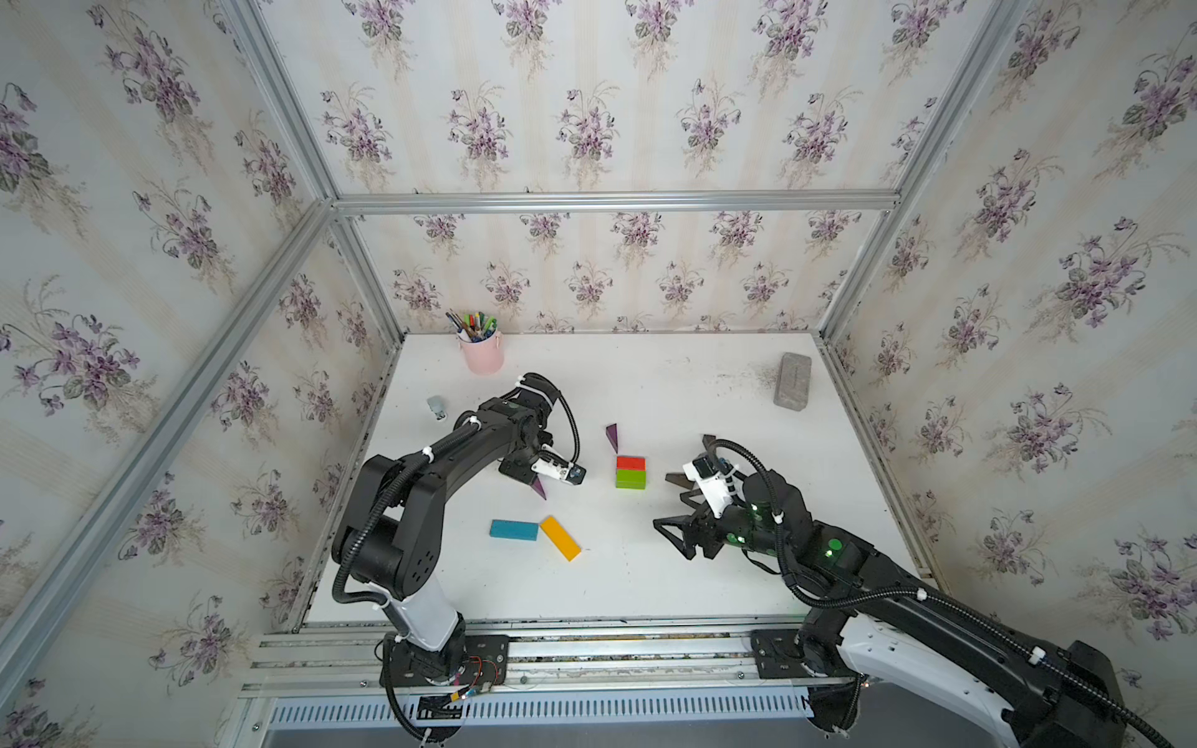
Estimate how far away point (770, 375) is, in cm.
114.4
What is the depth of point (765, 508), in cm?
57.8
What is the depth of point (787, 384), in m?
1.087
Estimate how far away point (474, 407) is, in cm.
107.2
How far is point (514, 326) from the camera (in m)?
1.244
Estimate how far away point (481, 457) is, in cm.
58.0
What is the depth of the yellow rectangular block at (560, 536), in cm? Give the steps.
Physical size ≈ 9.7 cm
Edge pixels: (543, 517), (576, 555)
Size in the image = √((576 − 543)² + (555 − 517)²) = 50 px
Focal length ≈ 460 px
Depth = focal length × physical size ÷ size in the image = 460 × 9.7 ÷ 50 = 89.2 cm
